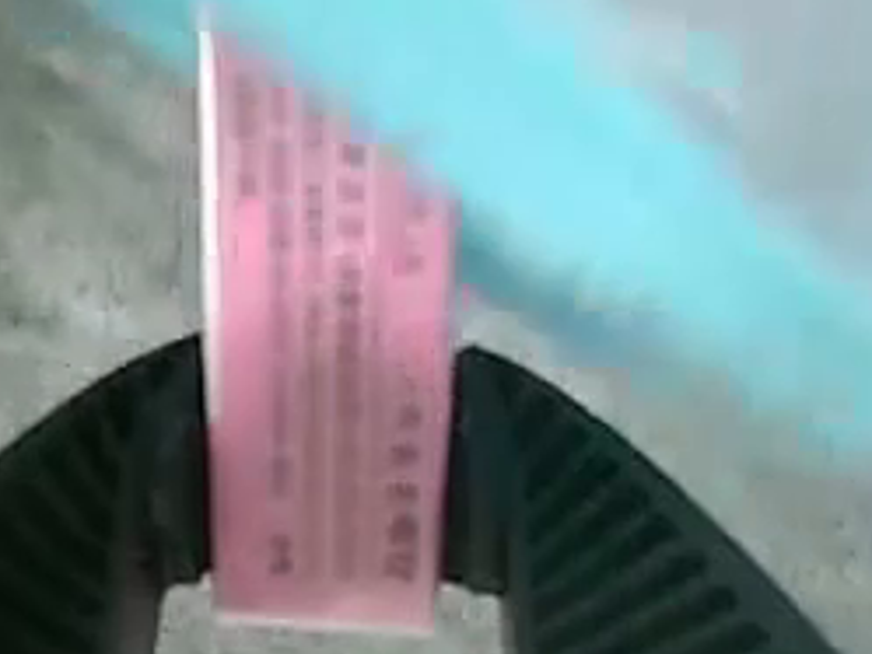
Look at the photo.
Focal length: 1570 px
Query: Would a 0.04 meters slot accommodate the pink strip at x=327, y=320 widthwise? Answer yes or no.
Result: Yes
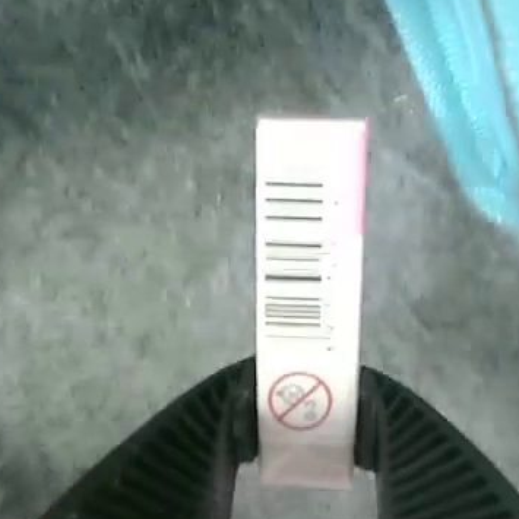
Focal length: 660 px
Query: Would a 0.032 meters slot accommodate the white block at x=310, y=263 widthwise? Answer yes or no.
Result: Yes
